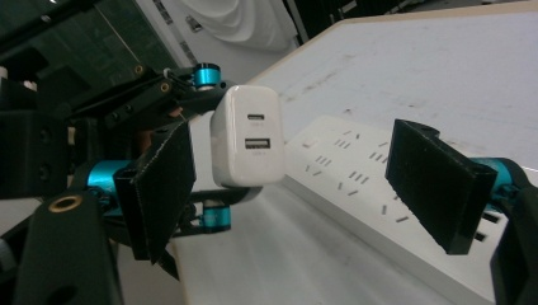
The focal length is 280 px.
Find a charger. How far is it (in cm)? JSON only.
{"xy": [248, 137], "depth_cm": 13.1}
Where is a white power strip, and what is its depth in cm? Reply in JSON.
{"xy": [336, 151], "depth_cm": 25.1}
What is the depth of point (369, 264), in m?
0.190
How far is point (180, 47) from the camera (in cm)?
151.8
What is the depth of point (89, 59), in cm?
181.5
